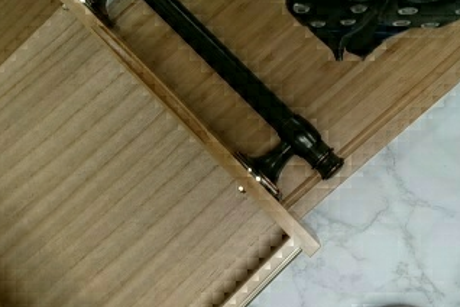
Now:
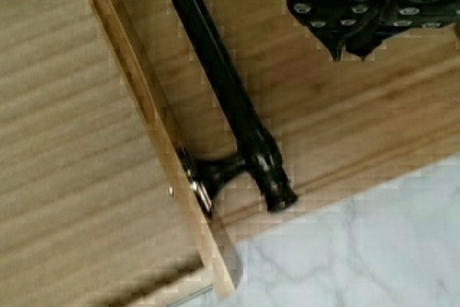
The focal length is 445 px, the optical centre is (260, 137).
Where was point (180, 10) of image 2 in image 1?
[193, 44]
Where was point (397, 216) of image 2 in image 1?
[430, 148]
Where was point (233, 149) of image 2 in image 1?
[276, 141]
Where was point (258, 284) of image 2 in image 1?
[334, 244]
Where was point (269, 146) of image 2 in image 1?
[305, 127]
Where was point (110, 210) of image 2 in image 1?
[193, 226]
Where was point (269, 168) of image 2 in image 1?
[312, 145]
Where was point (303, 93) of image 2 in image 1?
[315, 74]
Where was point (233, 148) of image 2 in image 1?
[276, 140]
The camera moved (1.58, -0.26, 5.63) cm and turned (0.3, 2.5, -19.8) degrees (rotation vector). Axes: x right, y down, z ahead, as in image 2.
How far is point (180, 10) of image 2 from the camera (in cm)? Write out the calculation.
Same point in image 1: (193, 44)
Lens distortion: small
Without the rotation = (193, 44) rotated by (-0.3, -2.5, 19.8) degrees = (209, 25)
Parallax in x = 209 - 180 = 29 px
Pixels from centre = 209 - 260 = -51 px
Depth = (focal length × move right - pixels from centre × move ahead) / parallax = (445 × 1.58 - (-51) × 5.63) / 29 = (703.1 - (-287.13)) / 29 = 990.23 / 29 = 34.1 cm
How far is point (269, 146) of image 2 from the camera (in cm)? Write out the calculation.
Same point in image 1: (305, 127)
Lens distortion: small
Without the rotation = (305, 127) rotated by (-0.3, -2.5, 19.8) degrees = (286, 142)
Parallax in x = 286 - 269 = 17 px
Pixels from centre = 286 - 260 = 26 px
Depth = (focal length × move right - pixels from centre × move ahead) / parallax = (445 × 1.58 - 26 × 5.63) / 17 = (703.1 - 146.38) / 17 = 556.72 / 17 = 32.7 cm
